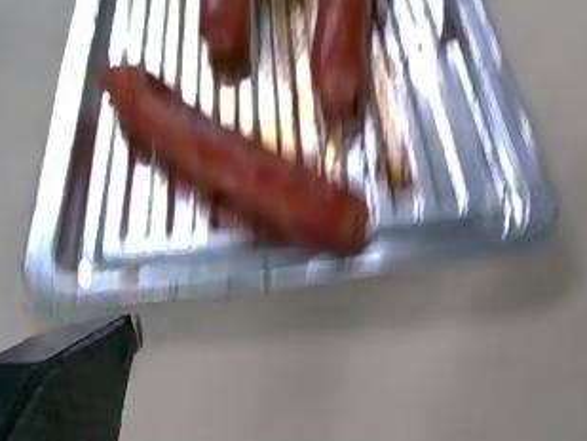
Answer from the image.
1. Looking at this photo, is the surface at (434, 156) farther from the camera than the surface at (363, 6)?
No
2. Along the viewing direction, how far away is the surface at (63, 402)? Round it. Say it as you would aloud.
Eight centimetres
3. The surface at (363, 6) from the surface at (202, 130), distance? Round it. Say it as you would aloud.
Nine centimetres
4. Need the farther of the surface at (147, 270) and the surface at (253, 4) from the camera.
The surface at (253, 4)
